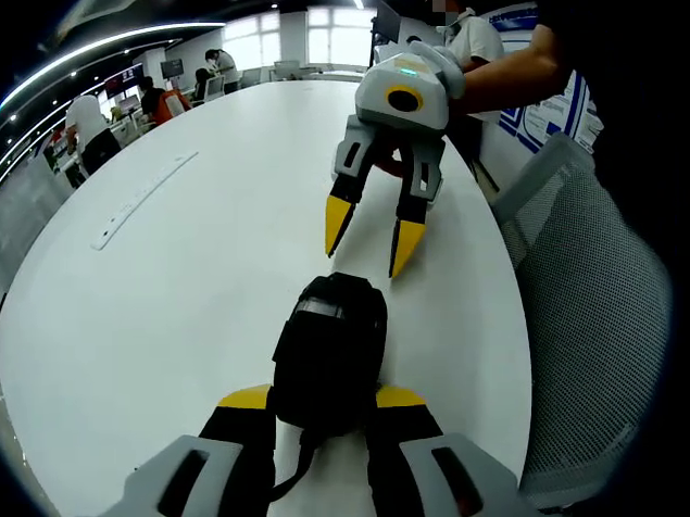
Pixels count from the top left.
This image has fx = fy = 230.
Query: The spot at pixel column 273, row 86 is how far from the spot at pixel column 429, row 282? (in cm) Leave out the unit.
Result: 145.7
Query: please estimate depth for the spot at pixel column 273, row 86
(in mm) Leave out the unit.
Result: 1057
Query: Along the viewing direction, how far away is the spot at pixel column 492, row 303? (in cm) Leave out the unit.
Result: 19.8
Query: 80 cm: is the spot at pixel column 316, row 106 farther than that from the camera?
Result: No.
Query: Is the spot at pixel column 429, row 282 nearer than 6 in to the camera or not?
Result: No.
